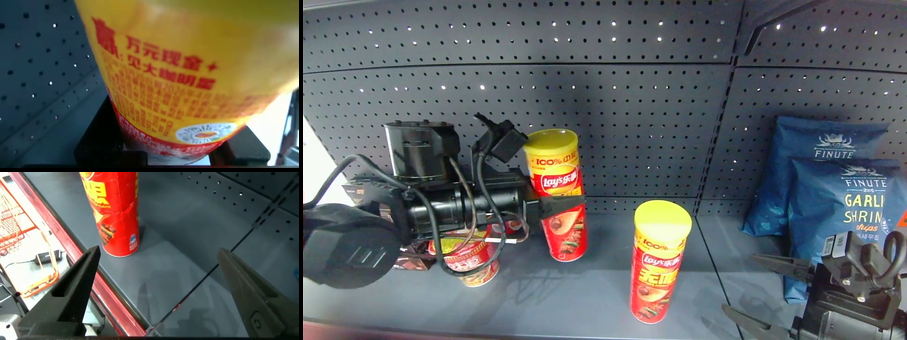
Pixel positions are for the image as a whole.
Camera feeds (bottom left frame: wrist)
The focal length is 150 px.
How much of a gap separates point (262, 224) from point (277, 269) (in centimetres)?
9.4

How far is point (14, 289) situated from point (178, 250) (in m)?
0.378

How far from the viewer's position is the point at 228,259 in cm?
10.7

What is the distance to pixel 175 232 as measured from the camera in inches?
12.11

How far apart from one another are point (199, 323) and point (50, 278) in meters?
1.189

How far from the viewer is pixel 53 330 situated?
0.060 metres

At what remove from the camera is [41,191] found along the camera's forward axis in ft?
1.212

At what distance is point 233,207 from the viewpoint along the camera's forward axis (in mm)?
330

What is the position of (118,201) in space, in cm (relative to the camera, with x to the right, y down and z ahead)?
(-3.4, -6.1, 17.0)

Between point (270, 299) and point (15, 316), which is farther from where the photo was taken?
point (15, 316)

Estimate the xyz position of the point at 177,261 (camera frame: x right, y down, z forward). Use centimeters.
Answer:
(4.9, 0.9, 27.2)

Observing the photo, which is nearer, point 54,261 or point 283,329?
point 283,329

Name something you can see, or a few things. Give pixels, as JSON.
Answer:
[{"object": "orange cart", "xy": [14, 214]}]

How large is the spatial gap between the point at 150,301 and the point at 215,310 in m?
0.099

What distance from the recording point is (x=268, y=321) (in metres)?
0.071

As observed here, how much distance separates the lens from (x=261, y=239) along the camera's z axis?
311mm

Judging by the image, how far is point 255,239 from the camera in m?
0.310

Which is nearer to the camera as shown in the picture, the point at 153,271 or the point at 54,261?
the point at 153,271
